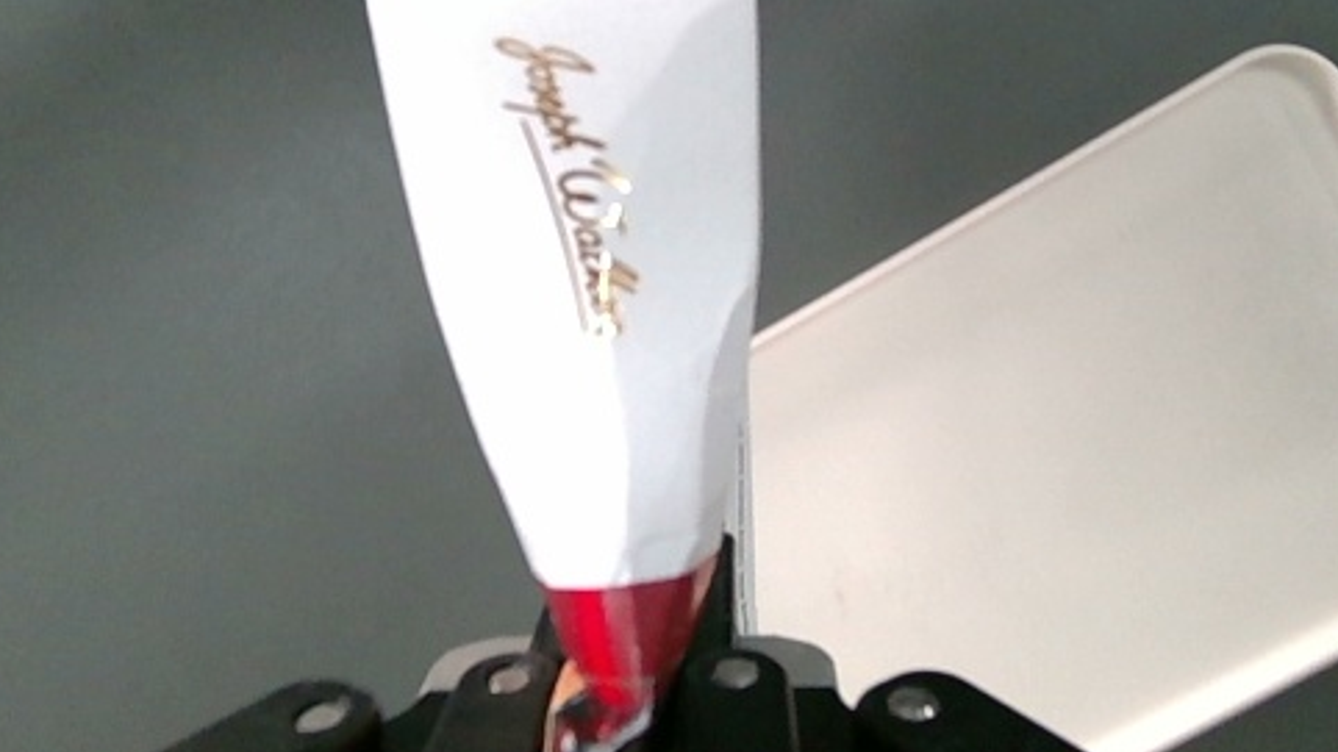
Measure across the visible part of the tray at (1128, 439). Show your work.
True size: about 25.2 cm
Edges: (980, 209), (1242, 708)
Apparent size = sqrt((1242 - 980)^2 + (708 - 209)^2) = 564 px
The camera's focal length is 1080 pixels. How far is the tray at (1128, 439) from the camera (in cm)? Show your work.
Depth = focal length * true size / apparent size = 1080 * 25.2 / 564 = 48.3 cm
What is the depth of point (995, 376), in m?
0.47
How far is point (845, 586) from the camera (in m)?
0.48
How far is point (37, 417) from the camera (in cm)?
49.1
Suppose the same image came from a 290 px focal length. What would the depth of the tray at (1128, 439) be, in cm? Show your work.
Depth = focal length * true size / apparent size = 290 * 25.2 / 564 = 13.0 cm
